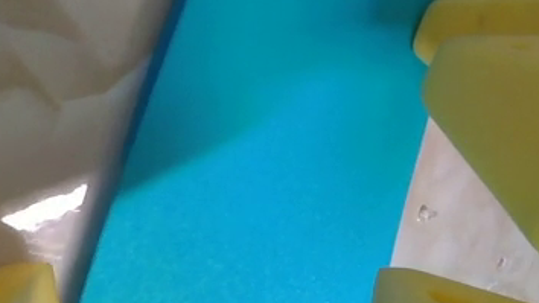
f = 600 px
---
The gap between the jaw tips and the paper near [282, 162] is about 3.9 cm.
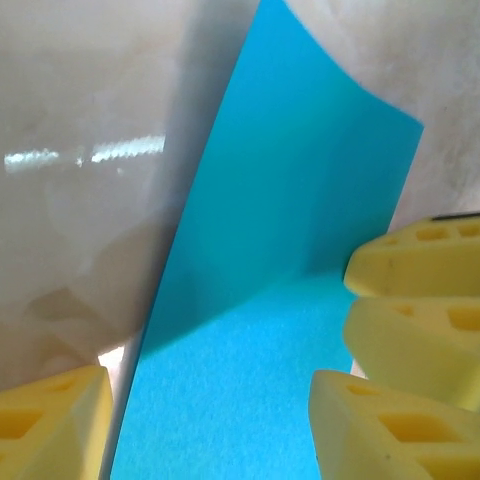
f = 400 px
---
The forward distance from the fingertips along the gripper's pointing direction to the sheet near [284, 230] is 3.8 cm.
